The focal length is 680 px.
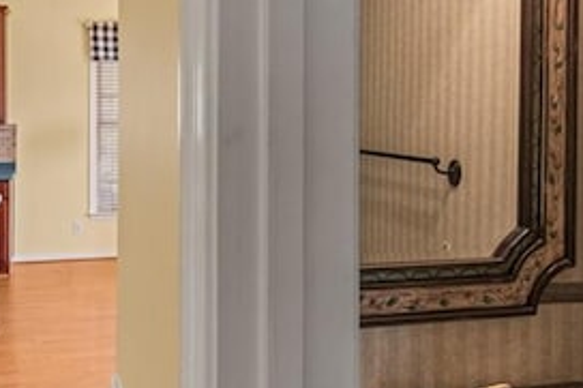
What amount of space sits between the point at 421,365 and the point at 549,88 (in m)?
0.61

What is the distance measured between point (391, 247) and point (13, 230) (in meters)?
5.59

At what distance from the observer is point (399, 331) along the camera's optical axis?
1.35 m

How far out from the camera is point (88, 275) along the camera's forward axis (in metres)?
5.83

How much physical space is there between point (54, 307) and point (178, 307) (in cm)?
466

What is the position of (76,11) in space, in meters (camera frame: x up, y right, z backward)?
(1.73, -2.04, -6.29)

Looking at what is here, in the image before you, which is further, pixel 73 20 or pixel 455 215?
pixel 73 20

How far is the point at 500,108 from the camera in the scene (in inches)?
54.2

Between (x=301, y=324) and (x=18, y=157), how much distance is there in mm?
6340

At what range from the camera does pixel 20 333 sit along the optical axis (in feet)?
14.1

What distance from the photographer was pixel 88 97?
21.0 feet

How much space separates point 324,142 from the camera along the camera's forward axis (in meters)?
0.44

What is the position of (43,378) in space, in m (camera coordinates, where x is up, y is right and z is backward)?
(-0.94, -1.28, -3.56)

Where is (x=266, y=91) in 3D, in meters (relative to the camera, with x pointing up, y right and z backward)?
(0.06, -0.02, -0.42)

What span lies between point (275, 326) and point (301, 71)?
161 mm

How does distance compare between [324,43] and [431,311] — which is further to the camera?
[431,311]

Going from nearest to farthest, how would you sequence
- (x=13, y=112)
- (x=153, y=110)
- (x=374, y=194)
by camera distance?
(x=153, y=110)
(x=374, y=194)
(x=13, y=112)

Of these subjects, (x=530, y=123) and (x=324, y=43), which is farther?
(x=530, y=123)

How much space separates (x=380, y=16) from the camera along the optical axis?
1.29 metres

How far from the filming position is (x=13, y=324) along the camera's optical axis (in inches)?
176

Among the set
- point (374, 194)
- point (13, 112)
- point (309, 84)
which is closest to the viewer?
point (309, 84)

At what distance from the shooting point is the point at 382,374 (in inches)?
53.0

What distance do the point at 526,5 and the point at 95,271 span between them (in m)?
5.24
